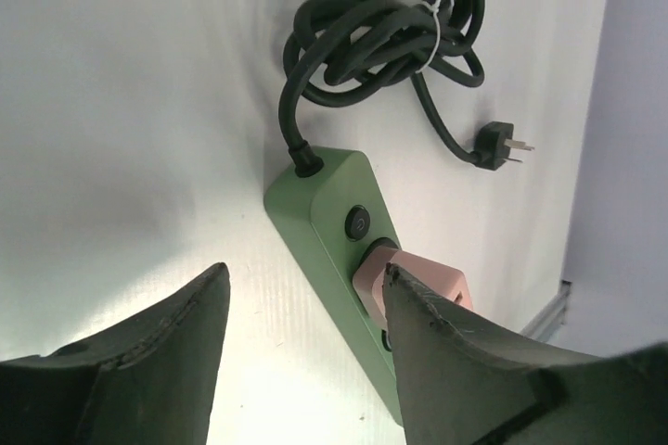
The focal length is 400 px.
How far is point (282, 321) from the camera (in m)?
0.20
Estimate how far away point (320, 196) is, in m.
0.17
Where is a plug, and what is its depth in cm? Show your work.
Position in the image: (494, 143)
Edge pixels: (477, 166), (512, 134)
Size in the image = sqrt((512 - 477)**2 + (166 - 134)**2) = 47 px
Actual size ~ 3.9 cm
Distance from the camera = focal length * actual size / size in the image = 400 * 3.9 / 47 = 33.2 cm
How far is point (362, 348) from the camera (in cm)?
23.6
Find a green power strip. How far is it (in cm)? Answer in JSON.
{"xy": [309, 203], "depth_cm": 16.4}
